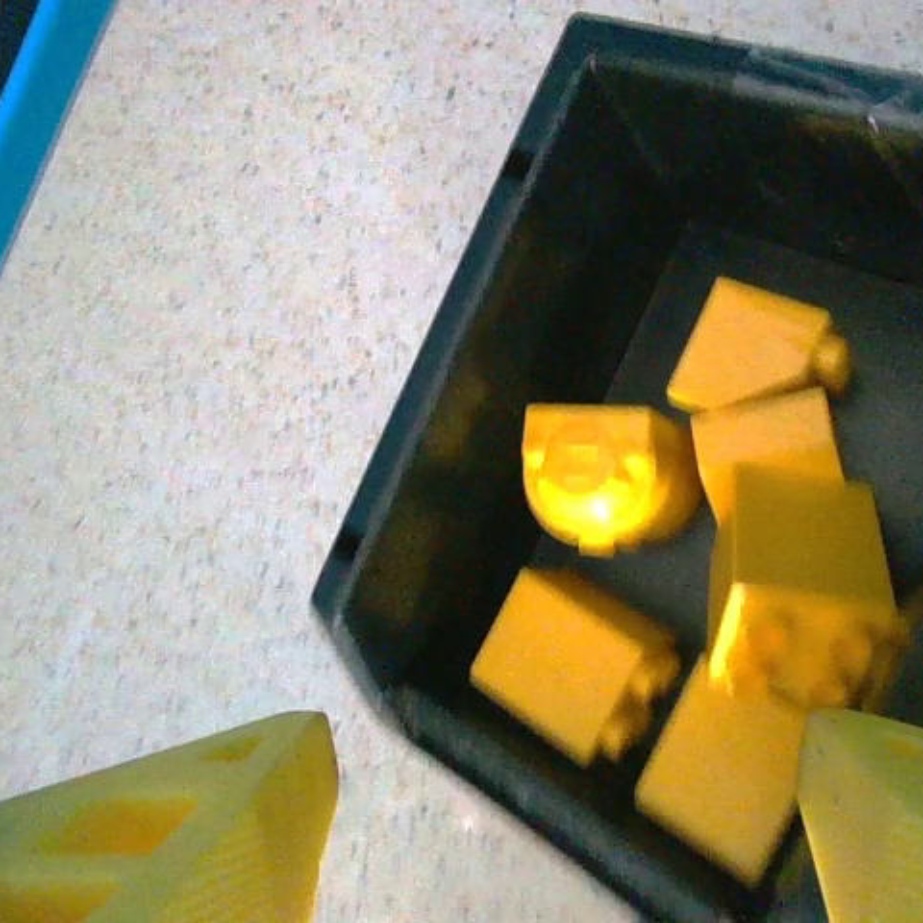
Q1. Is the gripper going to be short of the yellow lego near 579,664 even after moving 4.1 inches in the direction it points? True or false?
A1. False.

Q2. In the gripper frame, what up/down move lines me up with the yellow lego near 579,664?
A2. Down by 2.1 inches.

